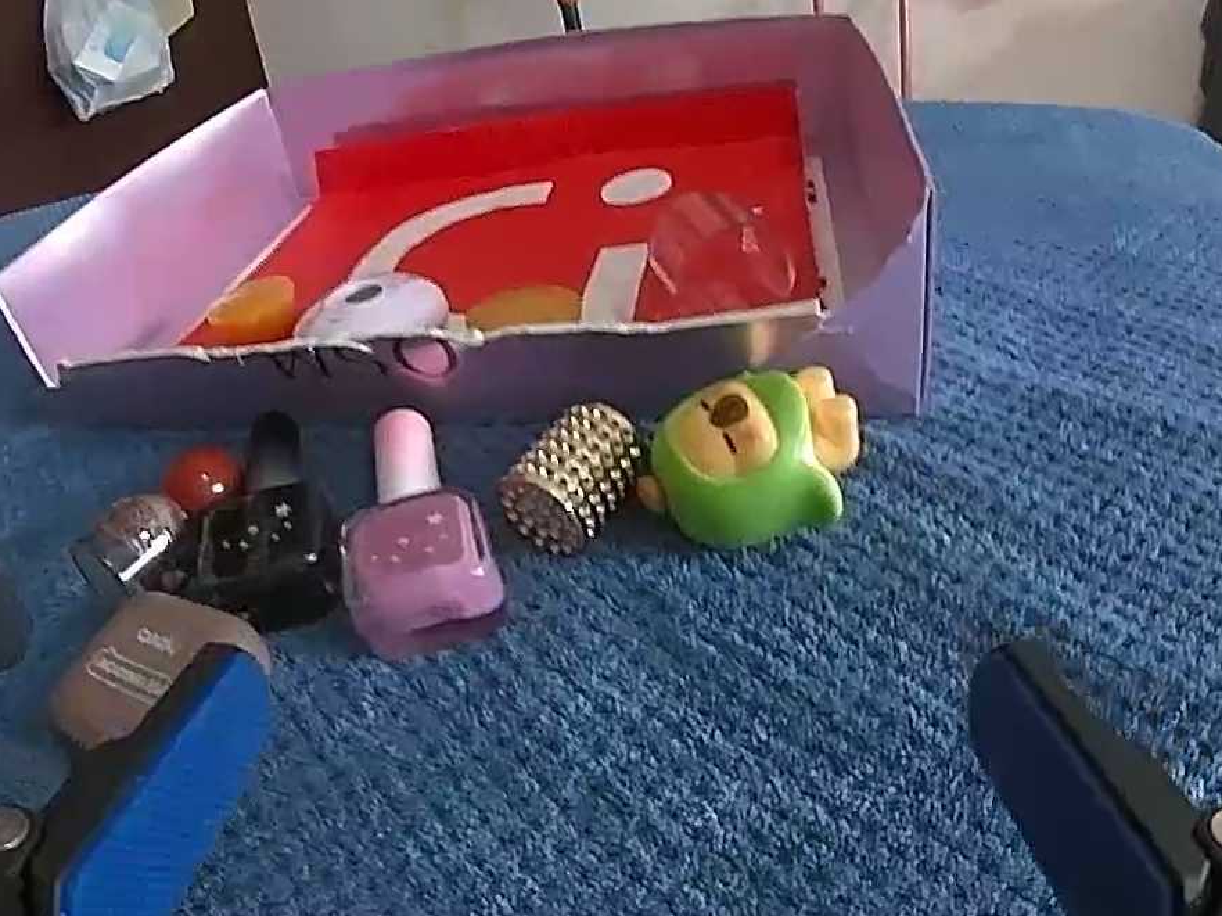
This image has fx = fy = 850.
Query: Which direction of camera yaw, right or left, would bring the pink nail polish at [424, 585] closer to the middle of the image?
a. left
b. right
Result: a.
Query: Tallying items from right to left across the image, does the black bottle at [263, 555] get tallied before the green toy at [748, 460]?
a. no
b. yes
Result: a.
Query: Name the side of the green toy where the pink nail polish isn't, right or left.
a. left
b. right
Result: b.
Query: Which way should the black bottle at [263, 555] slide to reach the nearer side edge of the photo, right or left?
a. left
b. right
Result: a.
